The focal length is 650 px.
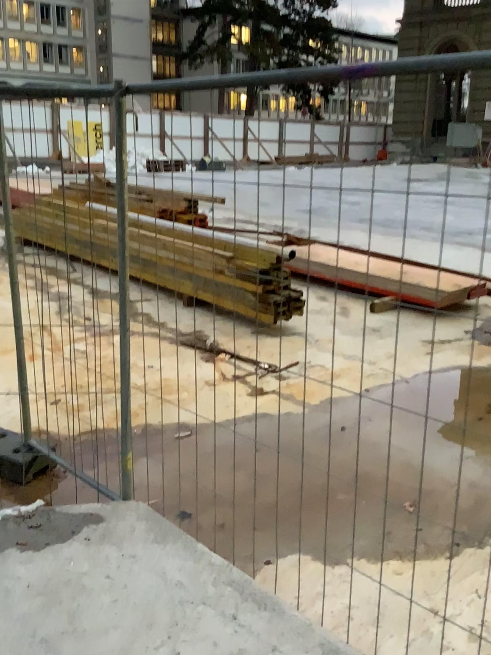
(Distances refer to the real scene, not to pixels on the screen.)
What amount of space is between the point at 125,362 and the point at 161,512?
99 centimetres

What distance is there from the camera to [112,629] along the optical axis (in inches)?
81.5

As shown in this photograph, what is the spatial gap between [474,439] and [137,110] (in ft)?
9.08

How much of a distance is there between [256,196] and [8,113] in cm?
158

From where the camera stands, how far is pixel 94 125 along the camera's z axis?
102 inches

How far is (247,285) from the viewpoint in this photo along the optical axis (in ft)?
7.11

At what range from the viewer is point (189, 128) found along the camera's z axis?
2.19 m

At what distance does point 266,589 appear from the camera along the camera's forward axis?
2649 millimetres

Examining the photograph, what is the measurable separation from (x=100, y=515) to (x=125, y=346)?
27.4 inches

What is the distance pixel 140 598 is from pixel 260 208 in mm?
1354

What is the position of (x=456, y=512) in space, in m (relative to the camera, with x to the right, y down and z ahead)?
(0.99, 0.87, 3.06)

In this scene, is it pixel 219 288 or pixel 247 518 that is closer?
pixel 219 288

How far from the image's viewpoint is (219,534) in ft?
9.48

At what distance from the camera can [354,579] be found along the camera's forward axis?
2.64 metres

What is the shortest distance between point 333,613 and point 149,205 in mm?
1684

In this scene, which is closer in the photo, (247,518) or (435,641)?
(435,641)

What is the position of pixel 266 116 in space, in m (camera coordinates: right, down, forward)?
(0.06, -0.63, 1.94)

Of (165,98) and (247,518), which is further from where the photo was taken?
(247,518)

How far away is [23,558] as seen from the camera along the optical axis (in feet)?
7.99

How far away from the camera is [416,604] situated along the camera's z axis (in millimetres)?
2521

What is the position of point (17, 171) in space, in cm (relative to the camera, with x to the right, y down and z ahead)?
(-106, -73, 303)
